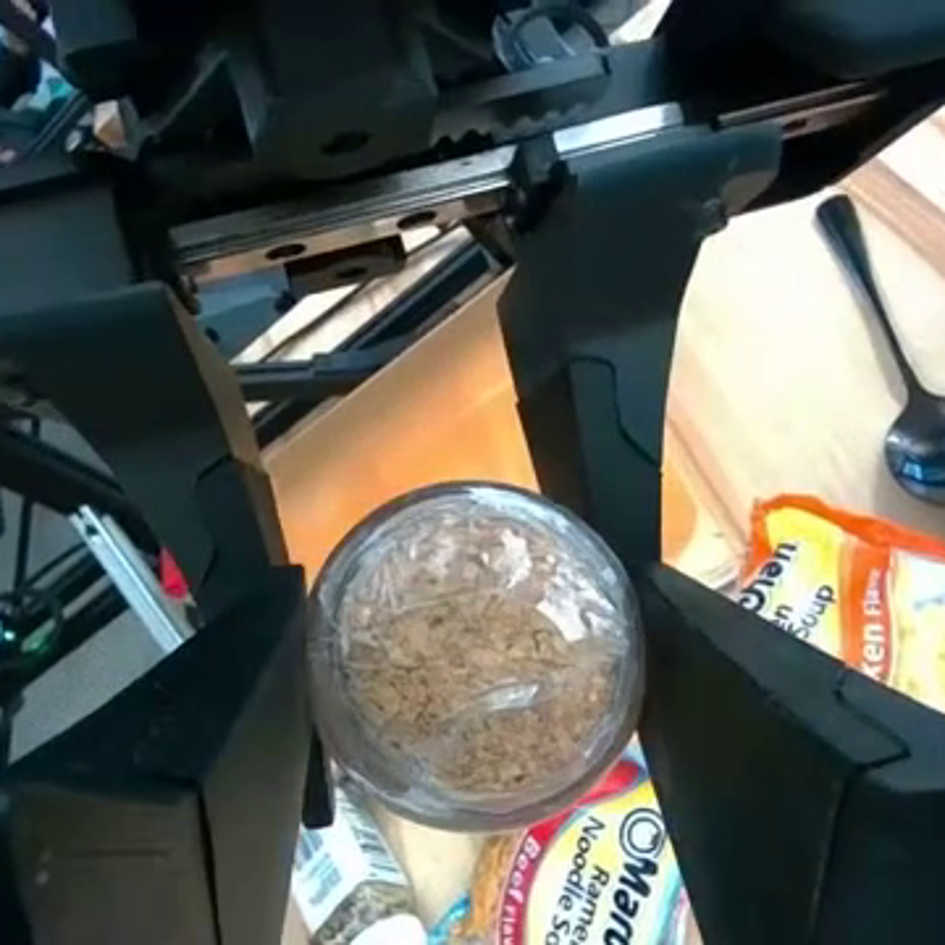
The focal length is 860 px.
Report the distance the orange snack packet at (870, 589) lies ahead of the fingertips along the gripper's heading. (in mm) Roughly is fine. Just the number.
195
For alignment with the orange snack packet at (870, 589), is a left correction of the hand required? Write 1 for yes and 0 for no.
0
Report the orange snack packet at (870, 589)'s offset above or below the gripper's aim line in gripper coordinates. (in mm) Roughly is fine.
104 down
